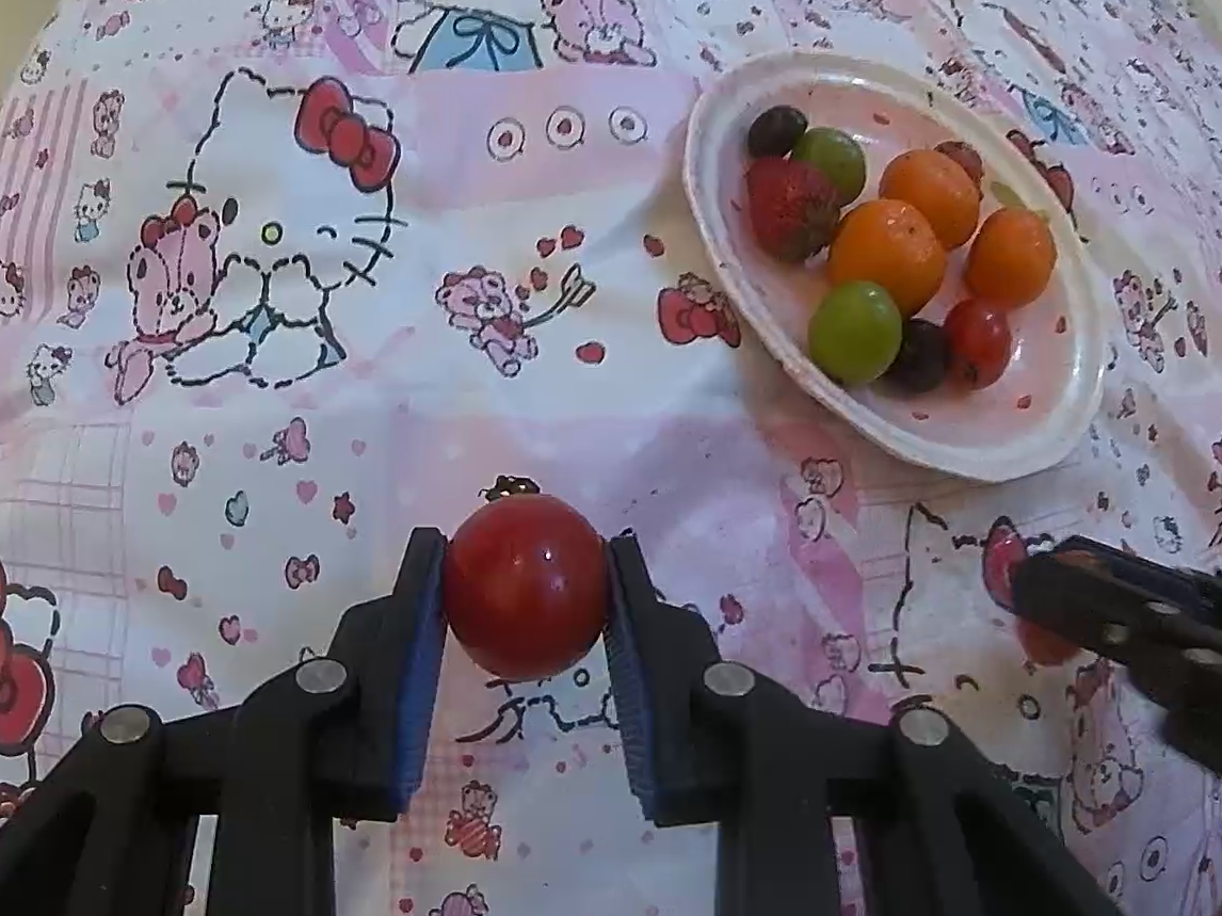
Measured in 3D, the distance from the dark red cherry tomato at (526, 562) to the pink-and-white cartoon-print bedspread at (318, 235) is 0.148 metres.
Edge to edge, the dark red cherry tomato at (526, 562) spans 0.027 metres.
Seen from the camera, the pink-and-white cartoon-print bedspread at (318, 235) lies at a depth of 0.209 metres.
